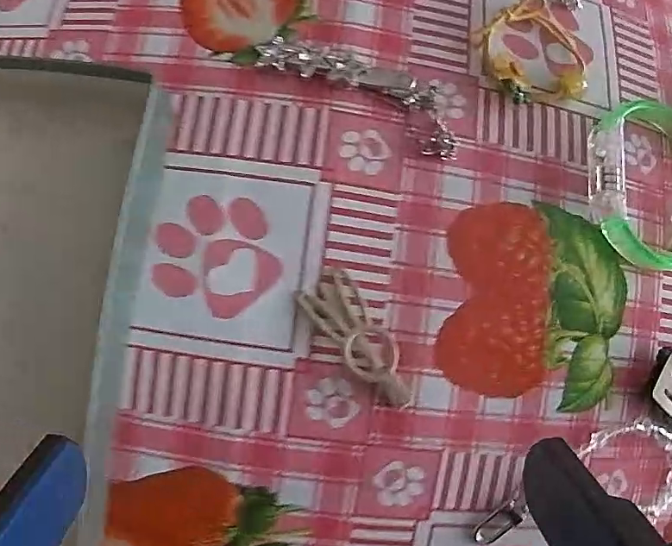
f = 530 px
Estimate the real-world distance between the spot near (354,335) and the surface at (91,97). 13.3 centimetres
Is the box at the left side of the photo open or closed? The box is open.
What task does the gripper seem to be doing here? It seems to be picking up small accessories from the table, perhaps to put them in the box.
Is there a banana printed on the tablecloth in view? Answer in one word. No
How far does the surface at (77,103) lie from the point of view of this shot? 17.9 centimetres
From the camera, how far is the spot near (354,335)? 19.3 centimetres
